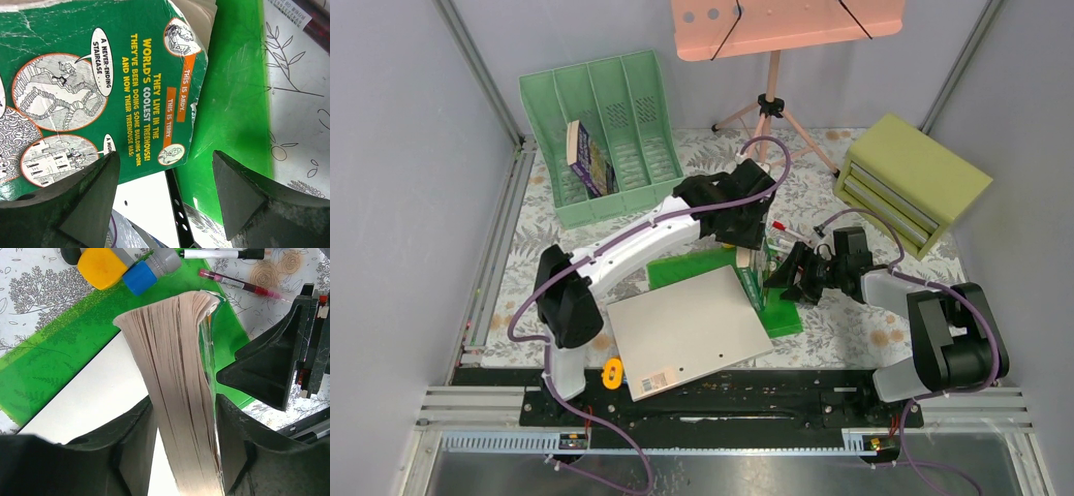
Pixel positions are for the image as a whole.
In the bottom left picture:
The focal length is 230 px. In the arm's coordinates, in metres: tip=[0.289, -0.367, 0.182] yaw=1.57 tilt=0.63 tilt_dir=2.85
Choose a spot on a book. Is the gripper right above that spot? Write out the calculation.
Book: at (176, 356)
Spot straight below the gripper: (186, 397)
Gap right in the image ≈ -0.010 m
Gap up in the image ≈ 0.032 m
Image right, in the arm's axes = (cos(yaw), sin(yaw)) = (cos(1.57), sin(1.57)) = (0.001, 1.000)
Image up, in the arm's axes = (-sin(yaw), cos(yaw)) = (-1.000, 0.001)
Move = gap right × image right + gap up × image up = -0.010 × (0.001, 1.000) + 0.032 × (-1.000, 0.001) = (-0.032, -0.010) m
Target = tip + move = (0.289, -0.367) + (-0.032, -0.010) = (0.257, -0.377) m
Distance to move = √((-0.032)² + (-0.010)²) = 0.034 m
Lined up (within 0.02 m)? 0.034 ≥ 0.02, so no
